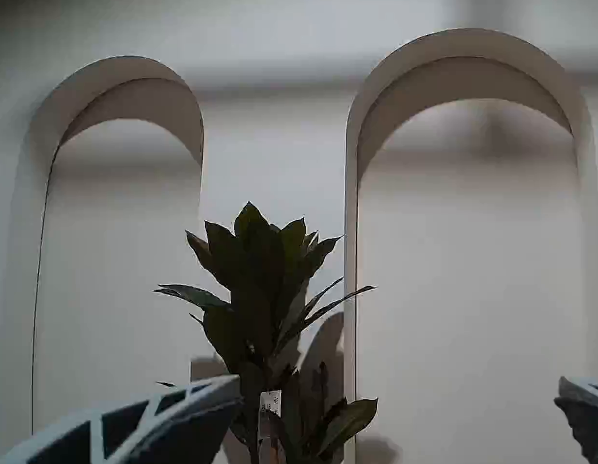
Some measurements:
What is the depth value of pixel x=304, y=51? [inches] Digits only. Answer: 64.6
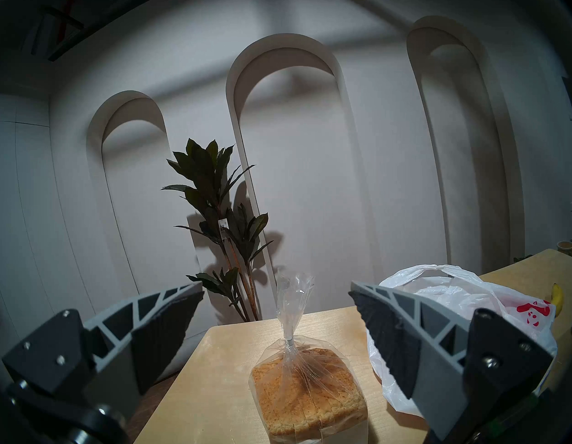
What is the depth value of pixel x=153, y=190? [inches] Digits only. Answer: 68.0
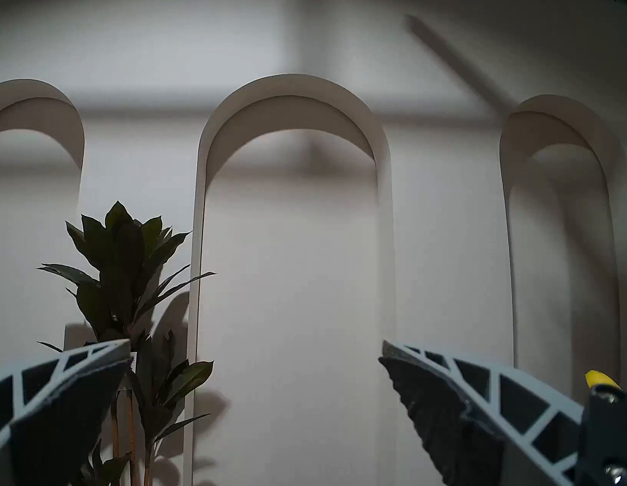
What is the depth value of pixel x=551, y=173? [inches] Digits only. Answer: 74.3
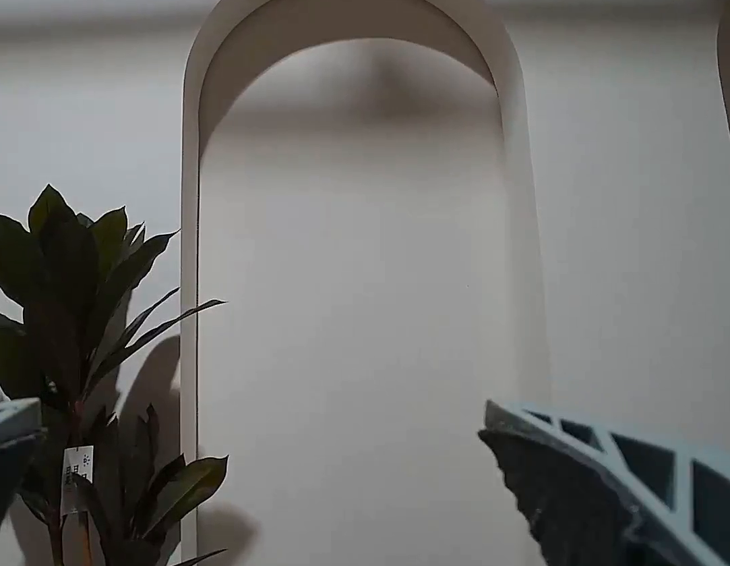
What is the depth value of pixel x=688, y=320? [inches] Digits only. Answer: 59.3
